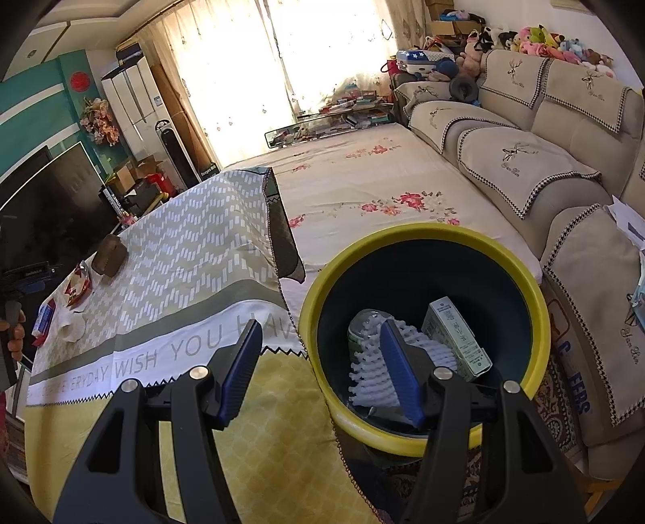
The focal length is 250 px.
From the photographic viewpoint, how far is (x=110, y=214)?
1.525 m

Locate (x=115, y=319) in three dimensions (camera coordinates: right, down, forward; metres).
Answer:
(-0.259, 0.069, 0.228)

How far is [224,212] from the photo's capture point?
0.298 metres

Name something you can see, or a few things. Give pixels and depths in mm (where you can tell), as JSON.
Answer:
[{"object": "can", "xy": [359, 327], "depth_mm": 279}, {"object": "pale carton", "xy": [460, 339], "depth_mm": 264}, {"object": "white foam net", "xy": [375, 379]}, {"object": "bin", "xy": [403, 234], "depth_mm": 274}]

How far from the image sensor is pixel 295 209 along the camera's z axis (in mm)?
1320

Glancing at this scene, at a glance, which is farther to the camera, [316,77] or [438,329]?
[316,77]

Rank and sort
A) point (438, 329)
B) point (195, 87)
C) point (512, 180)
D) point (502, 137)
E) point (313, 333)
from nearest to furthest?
1. point (313, 333)
2. point (438, 329)
3. point (512, 180)
4. point (502, 137)
5. point (195, 87)

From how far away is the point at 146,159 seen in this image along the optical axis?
1.847m

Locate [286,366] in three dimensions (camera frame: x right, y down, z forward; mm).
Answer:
(-24, 71, 161)

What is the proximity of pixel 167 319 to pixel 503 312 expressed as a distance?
1.177 feet

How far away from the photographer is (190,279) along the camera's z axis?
24.1 centimetres

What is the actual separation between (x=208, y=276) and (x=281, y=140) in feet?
8.139

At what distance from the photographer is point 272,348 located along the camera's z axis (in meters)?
0.169

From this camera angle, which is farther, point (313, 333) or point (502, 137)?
point (502, 137)

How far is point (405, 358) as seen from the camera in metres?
0.085

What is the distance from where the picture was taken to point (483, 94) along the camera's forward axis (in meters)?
1.282

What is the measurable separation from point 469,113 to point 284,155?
1.588 meters

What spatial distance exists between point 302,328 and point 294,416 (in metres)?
0.095
